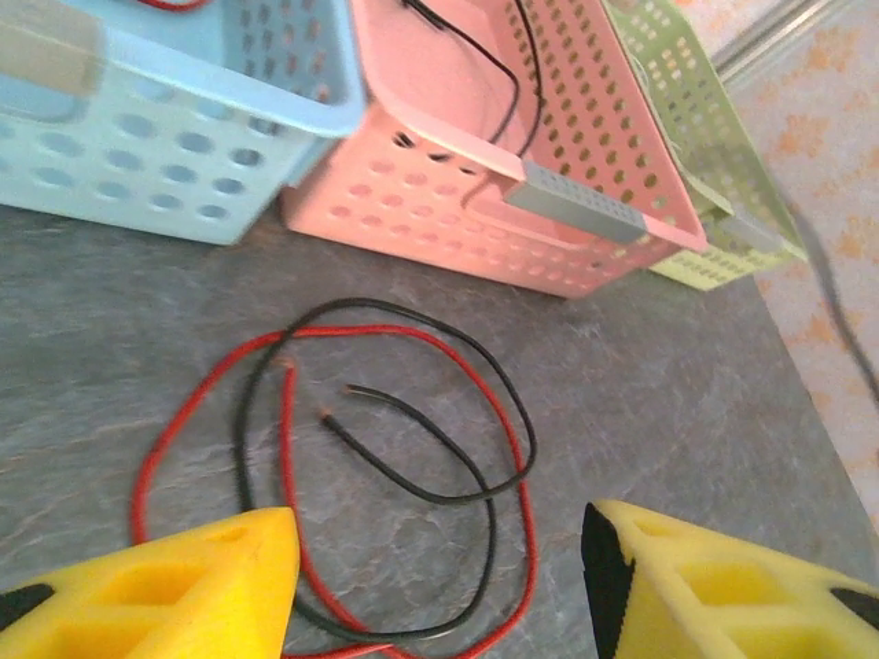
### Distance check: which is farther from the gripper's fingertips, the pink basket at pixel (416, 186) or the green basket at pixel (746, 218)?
the green basket

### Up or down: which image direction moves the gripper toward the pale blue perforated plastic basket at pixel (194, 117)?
up

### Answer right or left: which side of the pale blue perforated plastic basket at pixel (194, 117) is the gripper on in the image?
right

